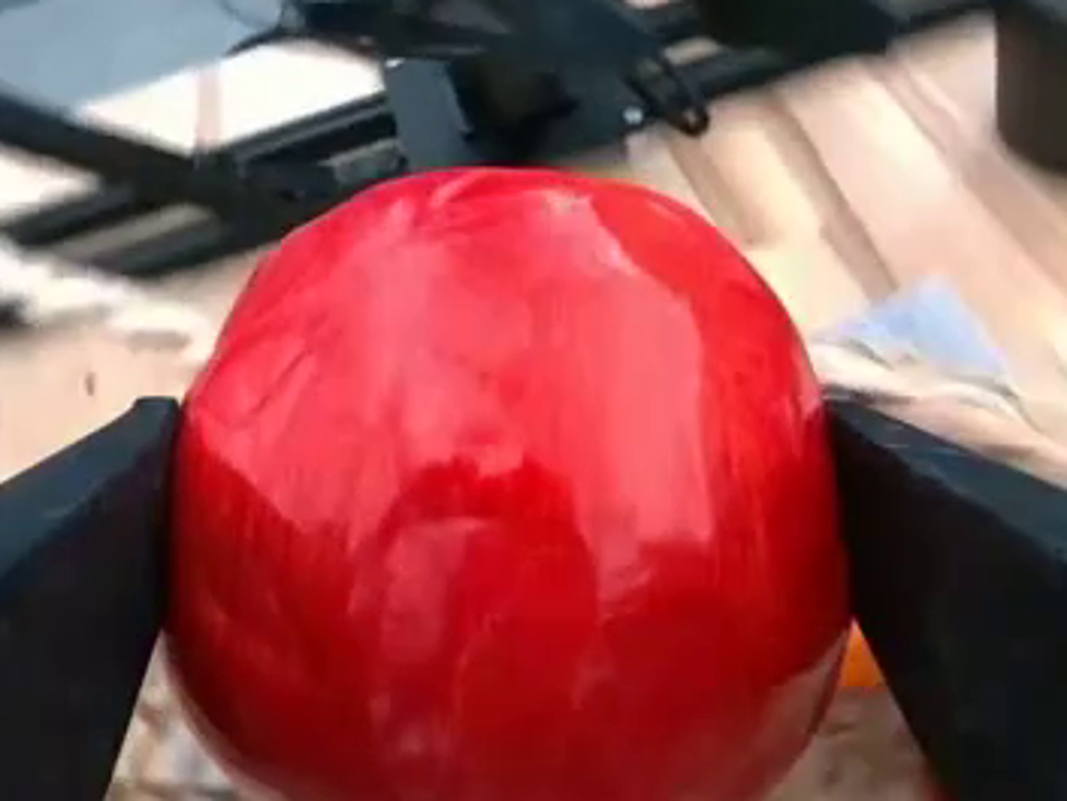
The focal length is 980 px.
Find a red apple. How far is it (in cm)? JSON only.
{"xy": [509, 599], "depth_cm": 8.1}
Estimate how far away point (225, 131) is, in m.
0.59
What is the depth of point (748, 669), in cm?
8.6
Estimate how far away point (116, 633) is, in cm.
8.6
